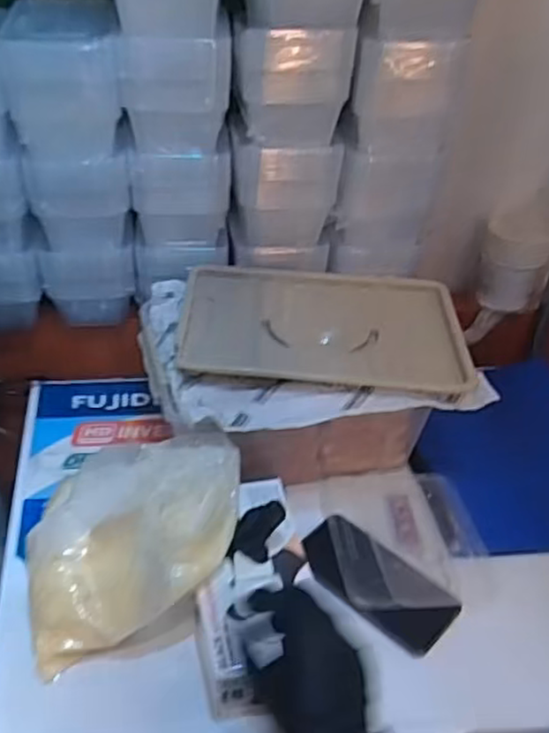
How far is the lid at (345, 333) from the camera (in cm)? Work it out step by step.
Edges: (180, 320), (468, 348)
Real span ≈ 32.6 cm
Apparent span = sqrt((468 - 180)^2 + (348 - 320)^2) = 289 px
Focal length ≈ 690 px
Distance = focal length * real span / apparent span = 690 * 32.6 / 289 = 77.8 cm
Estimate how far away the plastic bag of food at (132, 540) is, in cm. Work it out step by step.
Edges: (27, 601), (240, 462)
Real span ≈ 25.1 cm
Apparent span = sqrt((240 - 27)^2 + (601 - 462)^2) = 254 px
Distance = focal length * real span / apparent span = 690 * 25.1 / 254 = 68.2 cm
